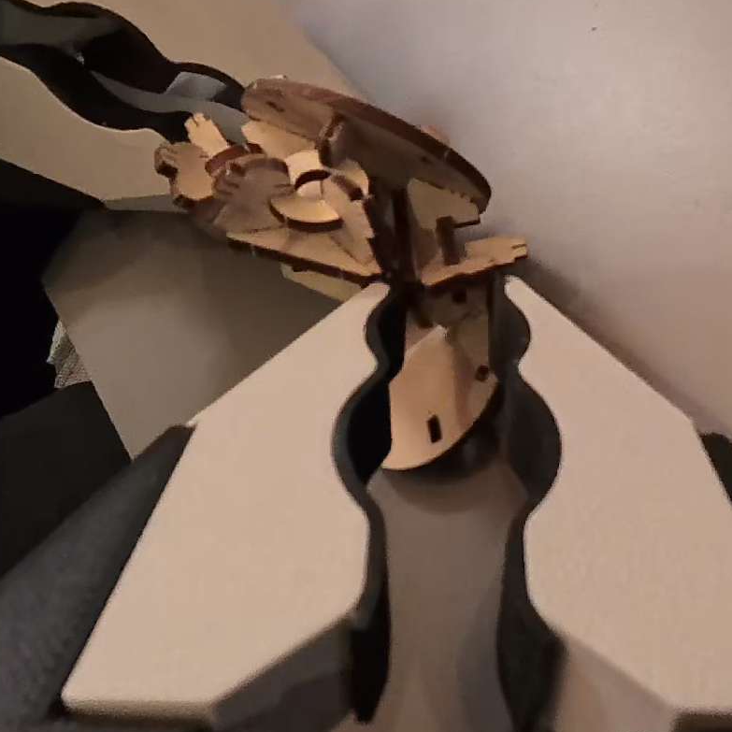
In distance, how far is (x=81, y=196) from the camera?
0.629 ft

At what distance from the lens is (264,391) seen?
4.05 inches

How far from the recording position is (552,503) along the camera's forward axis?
0.082 meters

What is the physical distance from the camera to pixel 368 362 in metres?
0.106

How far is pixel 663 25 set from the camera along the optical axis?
153mm

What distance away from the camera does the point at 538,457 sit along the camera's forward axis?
0.102m

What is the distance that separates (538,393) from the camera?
3.90 inches

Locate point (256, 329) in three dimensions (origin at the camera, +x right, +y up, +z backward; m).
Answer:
(-0.031, 0.011, -0.233)

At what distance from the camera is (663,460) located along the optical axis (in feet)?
0.284

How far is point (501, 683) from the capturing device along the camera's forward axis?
0.467ft
